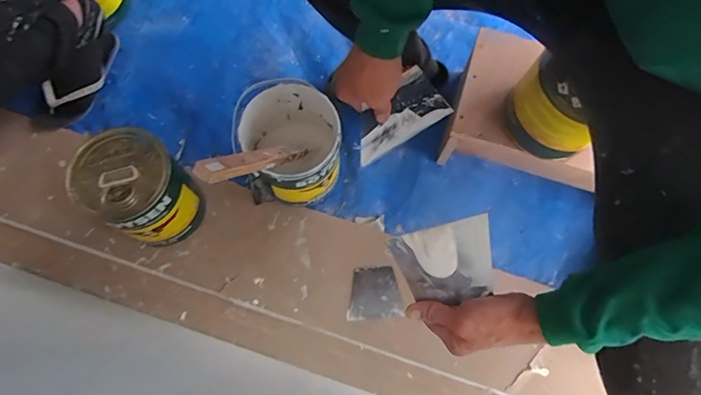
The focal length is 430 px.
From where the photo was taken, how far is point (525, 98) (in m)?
0.687

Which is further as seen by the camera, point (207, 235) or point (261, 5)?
point (261, 5)

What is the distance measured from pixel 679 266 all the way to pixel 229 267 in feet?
2.385

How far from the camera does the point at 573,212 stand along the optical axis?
89.5cm

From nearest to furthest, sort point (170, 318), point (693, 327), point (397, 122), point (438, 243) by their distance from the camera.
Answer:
point (693, 327) → point (438, 243) → point (397, 122) → point (170, 318)

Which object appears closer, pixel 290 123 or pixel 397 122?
pixel 397 122

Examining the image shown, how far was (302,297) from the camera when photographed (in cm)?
84.7

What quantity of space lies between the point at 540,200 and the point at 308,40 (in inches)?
24.33

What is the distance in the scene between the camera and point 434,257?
46.5 cm

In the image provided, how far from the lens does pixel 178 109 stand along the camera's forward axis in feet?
3.121

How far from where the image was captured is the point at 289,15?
1.004 meters

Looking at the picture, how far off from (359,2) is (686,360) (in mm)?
482

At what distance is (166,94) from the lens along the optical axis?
95.9 cm

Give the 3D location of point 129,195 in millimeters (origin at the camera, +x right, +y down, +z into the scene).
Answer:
(-351, -2, 687)

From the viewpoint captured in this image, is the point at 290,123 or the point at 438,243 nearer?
the point at 438,243

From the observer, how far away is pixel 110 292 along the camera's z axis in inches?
33.89

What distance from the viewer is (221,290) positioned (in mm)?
843

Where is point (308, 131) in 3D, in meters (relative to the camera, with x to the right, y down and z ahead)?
(-0.087, -0.137, 0.903)

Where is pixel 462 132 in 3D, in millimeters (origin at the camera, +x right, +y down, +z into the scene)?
(197, -115, 767)

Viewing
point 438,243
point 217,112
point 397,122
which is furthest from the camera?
point 217,112

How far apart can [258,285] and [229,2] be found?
66.0 cm

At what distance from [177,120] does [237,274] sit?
36.8 centimetres

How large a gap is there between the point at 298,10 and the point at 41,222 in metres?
0.708
